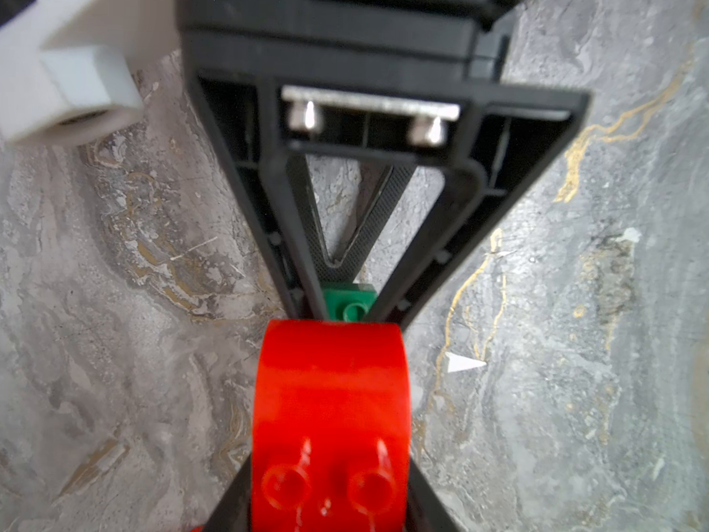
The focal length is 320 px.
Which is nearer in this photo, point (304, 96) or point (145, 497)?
point (304, 96)

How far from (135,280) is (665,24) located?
0.264 metres

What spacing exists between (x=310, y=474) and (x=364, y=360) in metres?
0.025

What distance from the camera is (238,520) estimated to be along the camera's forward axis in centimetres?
6.3

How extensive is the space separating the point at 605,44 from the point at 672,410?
0.539 ft

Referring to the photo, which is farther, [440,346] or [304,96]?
[440,346]

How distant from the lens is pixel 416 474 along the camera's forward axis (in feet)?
0.261

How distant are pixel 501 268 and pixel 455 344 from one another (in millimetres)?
41

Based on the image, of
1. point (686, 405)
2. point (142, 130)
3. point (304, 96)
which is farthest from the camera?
point (686, 405)

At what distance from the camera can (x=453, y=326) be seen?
16.1 cm

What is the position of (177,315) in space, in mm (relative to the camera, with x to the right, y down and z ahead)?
(-90, 24, 155)

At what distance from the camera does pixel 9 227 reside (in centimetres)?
14.7

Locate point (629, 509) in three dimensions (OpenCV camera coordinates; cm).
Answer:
(14.0, 11.7, 17.2)

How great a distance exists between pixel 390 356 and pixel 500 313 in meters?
0.107

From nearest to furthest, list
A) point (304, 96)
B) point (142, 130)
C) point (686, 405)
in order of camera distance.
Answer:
1. point (304, 96)
2. point (142, 130)
3. point (686, 405)

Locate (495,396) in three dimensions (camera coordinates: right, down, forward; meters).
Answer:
(0.070, 0.062, 0.164)

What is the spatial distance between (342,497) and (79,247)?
0.169m

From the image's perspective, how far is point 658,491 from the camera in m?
0.172

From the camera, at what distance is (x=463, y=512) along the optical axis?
0.169 meters

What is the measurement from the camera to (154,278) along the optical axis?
153 mm

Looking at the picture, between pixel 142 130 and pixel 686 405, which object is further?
pixel 686 405

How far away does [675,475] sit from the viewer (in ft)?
0.562

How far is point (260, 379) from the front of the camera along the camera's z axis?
0.068 metres
